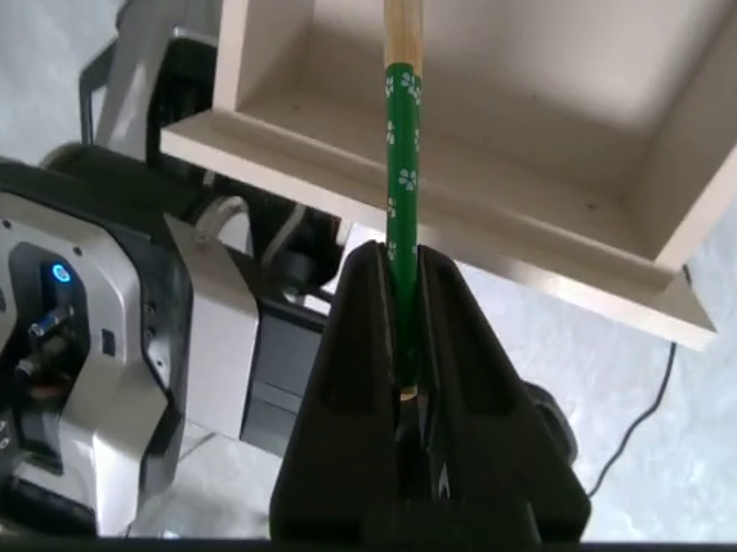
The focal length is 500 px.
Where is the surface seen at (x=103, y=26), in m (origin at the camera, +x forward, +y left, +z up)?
(0.899, 0.481, 0.453)

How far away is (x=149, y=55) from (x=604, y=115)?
0.535m

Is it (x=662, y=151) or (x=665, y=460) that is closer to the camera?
(x=662, y=151)

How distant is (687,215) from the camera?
32.3 centimetres

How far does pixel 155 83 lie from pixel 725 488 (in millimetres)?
1289

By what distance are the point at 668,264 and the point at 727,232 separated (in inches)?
21.88

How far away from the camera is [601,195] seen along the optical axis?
453 millimetres

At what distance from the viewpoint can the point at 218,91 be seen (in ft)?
1.215

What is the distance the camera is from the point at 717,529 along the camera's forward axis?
1.115 meters

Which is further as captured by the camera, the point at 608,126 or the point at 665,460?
the point at 665,460

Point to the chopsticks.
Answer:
(401, 169)

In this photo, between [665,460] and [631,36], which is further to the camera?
[665,460]

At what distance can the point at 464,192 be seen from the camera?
14.42 inches

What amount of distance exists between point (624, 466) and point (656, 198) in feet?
3.033

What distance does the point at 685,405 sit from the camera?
965 mm

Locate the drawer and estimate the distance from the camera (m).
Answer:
(733,146), 0.301 m

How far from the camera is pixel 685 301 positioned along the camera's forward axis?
1.117 ft

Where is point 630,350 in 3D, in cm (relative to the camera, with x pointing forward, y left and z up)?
(95.6, -49.4, -14.1)

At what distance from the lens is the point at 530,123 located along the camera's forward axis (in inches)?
17.97
